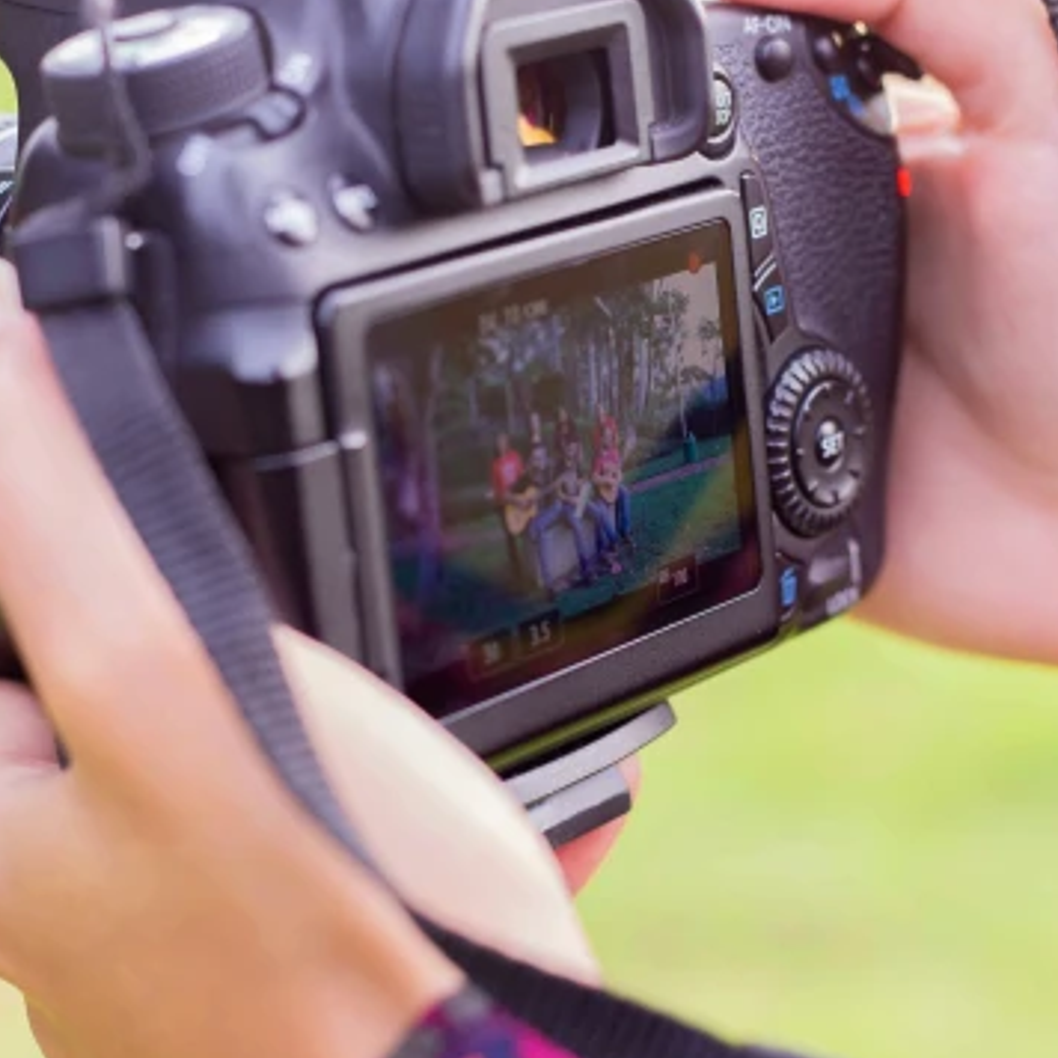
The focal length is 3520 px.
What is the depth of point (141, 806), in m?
0.403
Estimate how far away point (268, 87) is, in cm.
44.4
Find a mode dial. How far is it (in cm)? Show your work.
Location: (156, 75)
Edge pixels: (52, 102), (265, 49)
Span in pixels = sqrt((265 - 52)^2 + (102 - 49)^2) = 219 px
Real span ≈ 2.7 cm
Distance = focal length * real span / span in pixels = 3520 * 2.7 / 219 = 43.4 cm
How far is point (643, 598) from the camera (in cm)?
48.5
